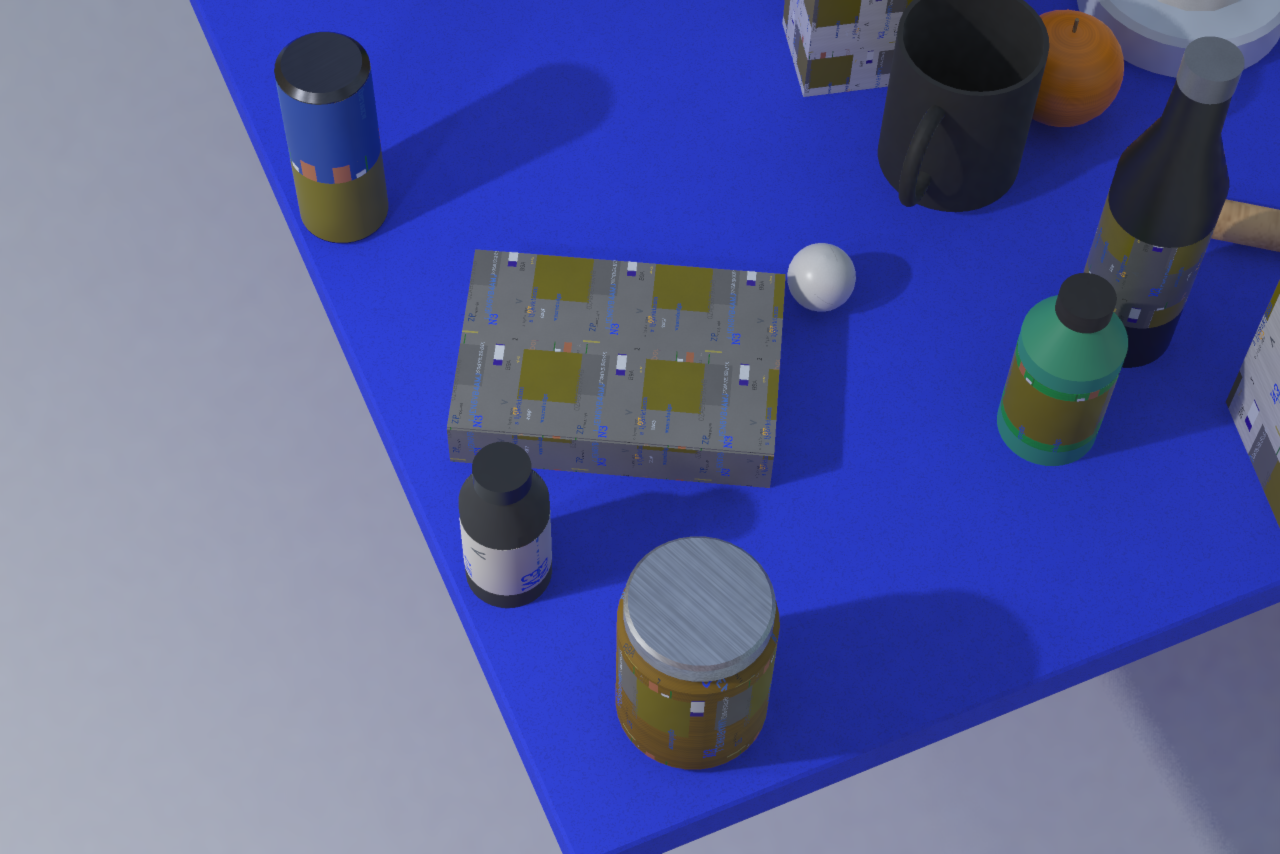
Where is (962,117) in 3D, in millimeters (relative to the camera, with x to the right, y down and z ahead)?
(185, -178, 1256)

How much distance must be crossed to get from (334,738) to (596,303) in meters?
0.715

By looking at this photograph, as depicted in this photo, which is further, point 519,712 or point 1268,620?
point 1268,620

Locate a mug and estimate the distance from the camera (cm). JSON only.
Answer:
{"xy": [953, 126], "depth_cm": 126.4}

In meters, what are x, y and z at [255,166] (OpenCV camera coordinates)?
(-0.380, -0.257, 2.164)

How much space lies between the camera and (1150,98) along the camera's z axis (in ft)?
4.531

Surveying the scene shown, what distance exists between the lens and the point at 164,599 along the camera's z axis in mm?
1904

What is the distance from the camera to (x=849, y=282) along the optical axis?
4.148 ft

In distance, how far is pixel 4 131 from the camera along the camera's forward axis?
218.2 centimetres

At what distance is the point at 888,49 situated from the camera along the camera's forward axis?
1352mm

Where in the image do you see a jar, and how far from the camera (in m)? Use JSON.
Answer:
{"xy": [695, 652], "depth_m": 1.038}

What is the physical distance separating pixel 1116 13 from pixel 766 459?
402 mm

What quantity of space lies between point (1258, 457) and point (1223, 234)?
0.154 m

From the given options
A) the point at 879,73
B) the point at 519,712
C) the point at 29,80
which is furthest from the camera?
the point at 29,80

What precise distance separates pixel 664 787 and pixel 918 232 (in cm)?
39.2

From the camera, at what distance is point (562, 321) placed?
1239 mm

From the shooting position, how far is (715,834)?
5.891ft

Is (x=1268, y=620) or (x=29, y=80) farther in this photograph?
(x=29, y=80)

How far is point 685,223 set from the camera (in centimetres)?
132.1
